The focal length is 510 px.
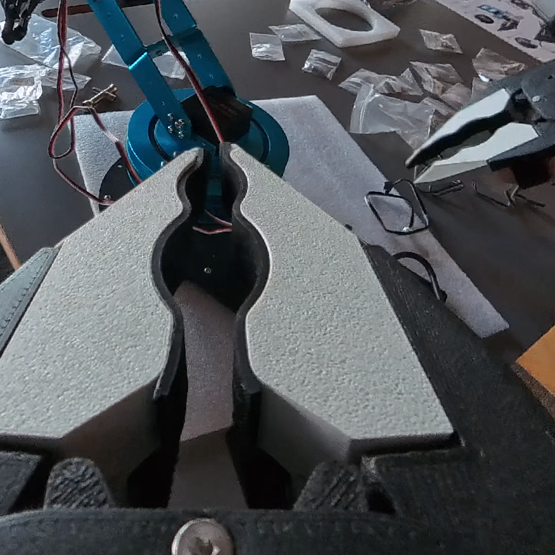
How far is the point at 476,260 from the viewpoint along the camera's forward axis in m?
0.474

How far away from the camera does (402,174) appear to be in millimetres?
524

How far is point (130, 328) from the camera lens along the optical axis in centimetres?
7.9

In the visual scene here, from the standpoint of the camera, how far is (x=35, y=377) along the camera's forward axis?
0.235 feet

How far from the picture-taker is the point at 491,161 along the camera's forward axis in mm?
427
